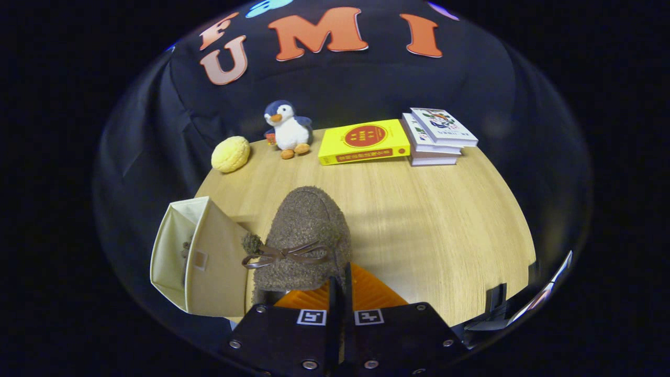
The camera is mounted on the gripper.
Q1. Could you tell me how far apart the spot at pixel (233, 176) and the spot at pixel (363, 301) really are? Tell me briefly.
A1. ~65.9 cm

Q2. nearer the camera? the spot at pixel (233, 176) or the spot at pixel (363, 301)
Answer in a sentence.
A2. The spot at pixel (363, 301) is nearer.

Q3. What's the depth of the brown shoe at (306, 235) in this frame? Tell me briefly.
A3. Depth: 13.7 cm.

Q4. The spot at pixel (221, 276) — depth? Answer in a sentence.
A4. The spot at pixel (221, 276) sits about 22.9 cm away.

